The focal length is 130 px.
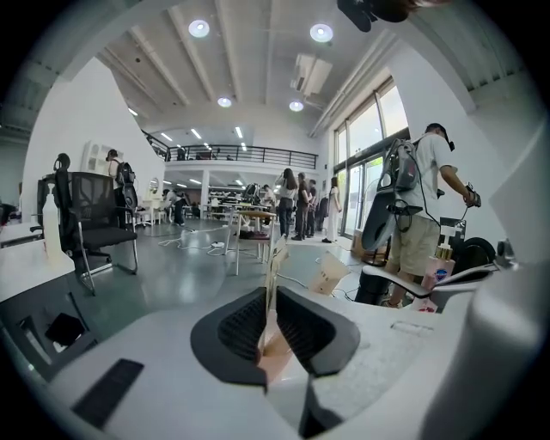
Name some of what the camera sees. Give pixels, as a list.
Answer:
- thin tan toothbrush [271,276]

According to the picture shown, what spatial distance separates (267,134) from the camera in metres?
5.355

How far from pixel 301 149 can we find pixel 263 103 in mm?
2907

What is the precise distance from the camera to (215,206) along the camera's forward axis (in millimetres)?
4989

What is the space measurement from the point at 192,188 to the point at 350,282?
24.494 ft

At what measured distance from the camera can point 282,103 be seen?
15.491 ft

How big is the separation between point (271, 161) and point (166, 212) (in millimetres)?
4842

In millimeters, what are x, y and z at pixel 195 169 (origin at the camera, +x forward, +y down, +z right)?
(5169, -2368, -3573)

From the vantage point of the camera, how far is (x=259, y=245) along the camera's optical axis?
6.038 feet

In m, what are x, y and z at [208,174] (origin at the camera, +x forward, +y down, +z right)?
(5.298, -2.105, -2.948)

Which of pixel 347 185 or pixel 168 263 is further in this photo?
pixel 347 185

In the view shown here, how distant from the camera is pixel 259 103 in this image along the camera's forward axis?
4904mm

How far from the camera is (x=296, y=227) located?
3324 mm

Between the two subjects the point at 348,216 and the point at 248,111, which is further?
the point at 248,111

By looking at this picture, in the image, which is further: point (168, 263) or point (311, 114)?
point (311, 114)

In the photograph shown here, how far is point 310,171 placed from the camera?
552.6 centimetres

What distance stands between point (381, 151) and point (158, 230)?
594.6 centimetres

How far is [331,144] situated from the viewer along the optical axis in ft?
14.953
